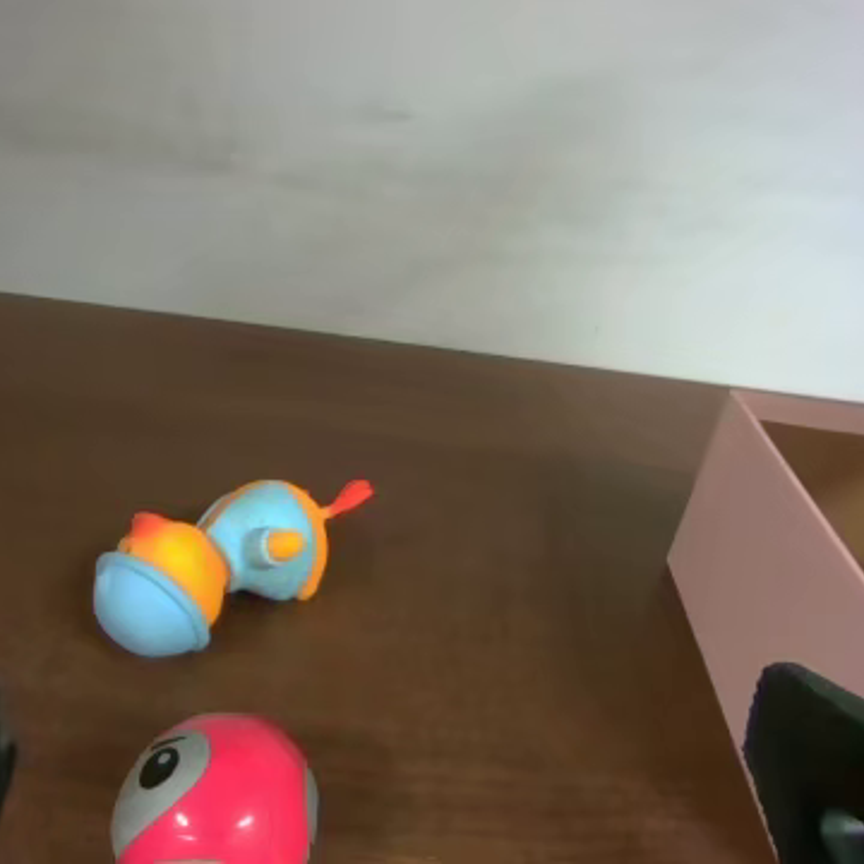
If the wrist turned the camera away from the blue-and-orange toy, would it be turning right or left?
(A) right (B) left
A
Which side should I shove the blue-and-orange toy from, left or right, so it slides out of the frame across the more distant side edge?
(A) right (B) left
B
